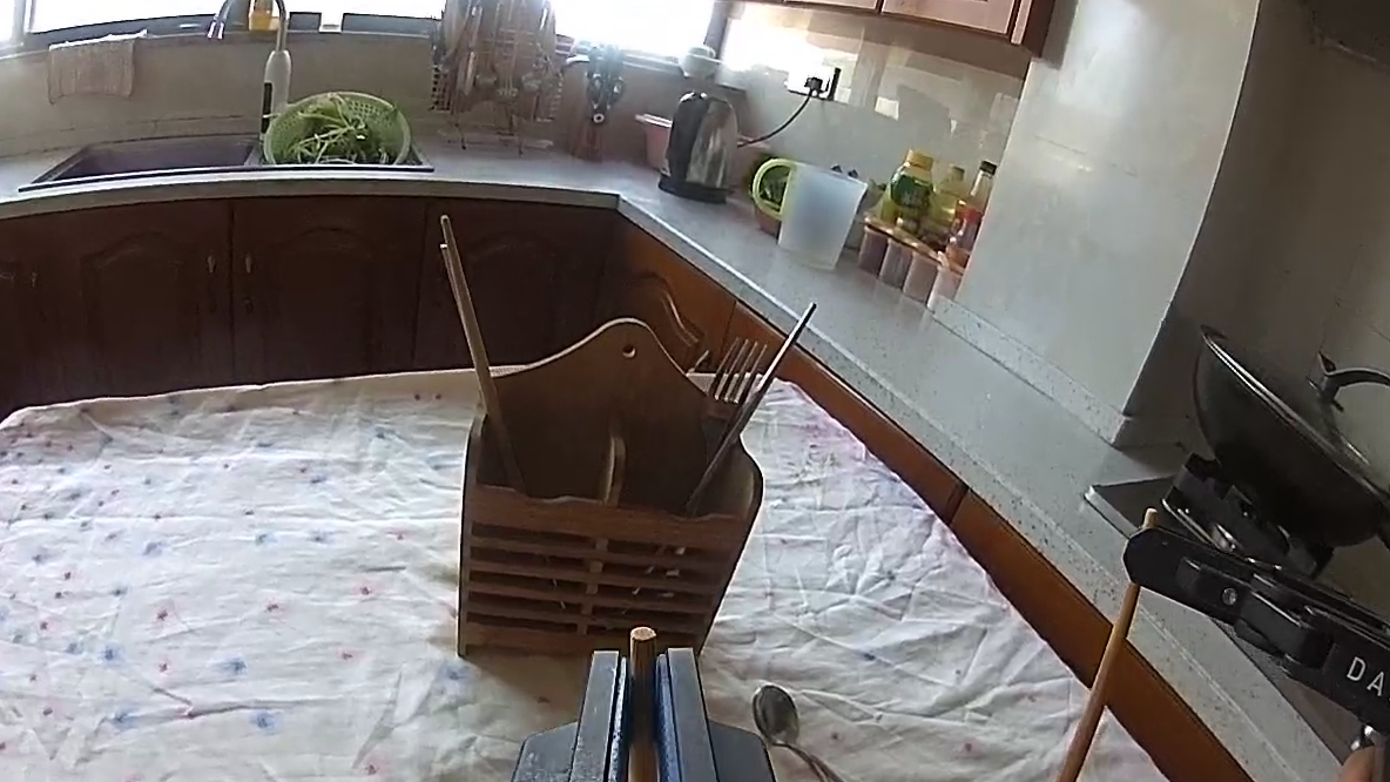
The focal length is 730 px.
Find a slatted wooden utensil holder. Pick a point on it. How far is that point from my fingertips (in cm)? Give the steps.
Where the fingertips would meet: pixel (631, 676), depth ≈ 13.1 cm
Slatted wooden utensil holder: pixel (561, 567), depth ≈ 37.5 cm
Ahead = object depth - fingertip depth = 37.5 - 13.1 = 24.4 cm
Right of the fingertips ≈ -3.7 cm
Down from the fingertips ≈ 0.7 cm
Total distance = sqrt(ahead^2 + right^2 + down^2) = sqrt(24.4^2 + (-3.7)^2 + 0.7^2) = 24.7 cm
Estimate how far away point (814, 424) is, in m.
0.726
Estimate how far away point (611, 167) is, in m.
1.568
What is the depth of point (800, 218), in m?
1.124
